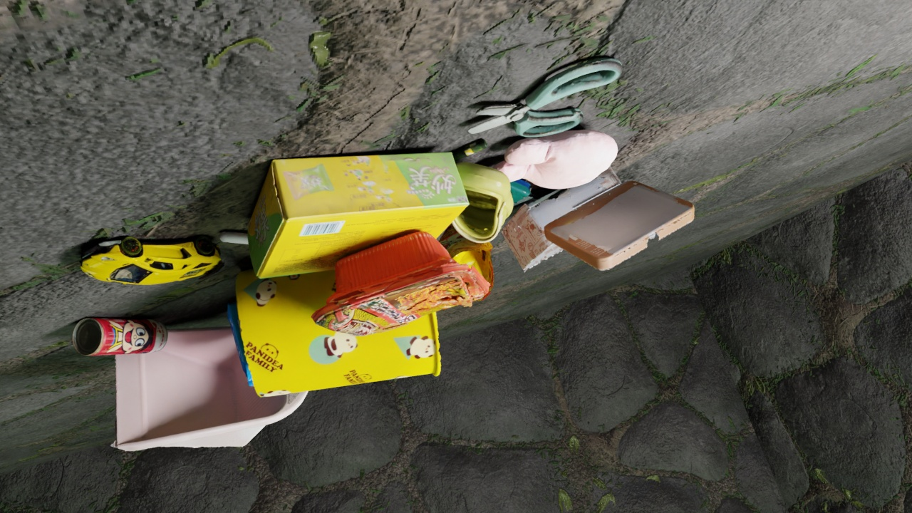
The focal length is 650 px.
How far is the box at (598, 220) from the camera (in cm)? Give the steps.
Endpoints: (521, 268), (674, 195)
True size ≈ 25.4 cm
Size in the image = √((674 - 521)² + (268 - 195)²) = 170 px
Depth = focal length × true size / size in the image = 650 × 25.4 / 170 = 97.1 cm
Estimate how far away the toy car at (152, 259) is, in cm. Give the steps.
Endpoints: (80, 261), (221, 258)
True size ≈ 15.9 cm
Size in the image = √((221 - 80)² + (261 - 258)²) = 141 px
Depth = focal length × true size / size in the image = 650 × 15.9 / 141 = 73.3 cm
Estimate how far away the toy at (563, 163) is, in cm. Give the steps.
Endpoints: (494, 167), (617, 144)
True size ≈ 15.9 cm
Size in the image = √((617 - 494)² + (167 - 144)²) = 125 px
Depth = focal length × true size / size in the image = 650 × 15.9 / 125 = 82.7 cm
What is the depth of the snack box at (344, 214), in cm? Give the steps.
Endpoints: (248, 224), (468, 201)
True size ≈ 24.7 cm
Size in the image = √((468 - 248)² + (224 - 201)²) = 221 px
Depth = focal length × true size / size in the image = 650 × 24.7 / 221 = 72.6 cm
